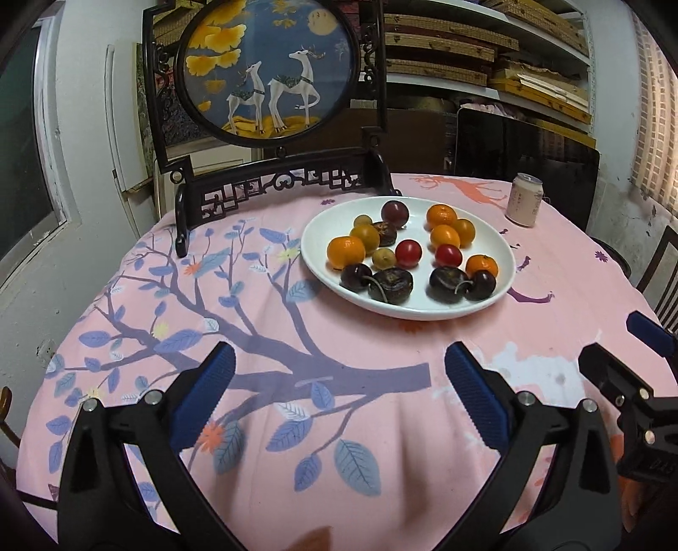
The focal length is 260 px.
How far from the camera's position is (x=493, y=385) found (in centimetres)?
7.3

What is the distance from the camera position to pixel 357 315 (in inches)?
9.59

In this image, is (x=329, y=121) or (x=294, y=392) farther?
(x=329, y=121)

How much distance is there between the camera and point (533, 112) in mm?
919

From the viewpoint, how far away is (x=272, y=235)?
0.37 meters

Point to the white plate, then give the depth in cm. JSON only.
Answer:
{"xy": [507, 258], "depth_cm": 26.3}

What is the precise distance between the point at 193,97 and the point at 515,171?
1319mm

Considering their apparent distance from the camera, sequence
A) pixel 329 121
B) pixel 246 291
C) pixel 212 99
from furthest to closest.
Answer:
pixel 329 121, pixel 212 99, pixel 246 291

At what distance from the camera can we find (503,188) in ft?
1.81

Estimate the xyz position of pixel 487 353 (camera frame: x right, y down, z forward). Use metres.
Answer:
(0.133, 0.076, 0.198)

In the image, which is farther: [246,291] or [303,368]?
[246,291]

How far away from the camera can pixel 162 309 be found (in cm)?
25.3

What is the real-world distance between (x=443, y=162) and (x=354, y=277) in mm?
1072

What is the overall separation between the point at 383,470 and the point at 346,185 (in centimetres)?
46.1

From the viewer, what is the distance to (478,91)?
0.89m

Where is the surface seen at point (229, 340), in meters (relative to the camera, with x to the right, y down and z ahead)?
(-0.101, 0.066, 0.221)

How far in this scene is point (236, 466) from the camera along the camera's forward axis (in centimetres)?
12.9

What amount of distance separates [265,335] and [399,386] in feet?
0.41
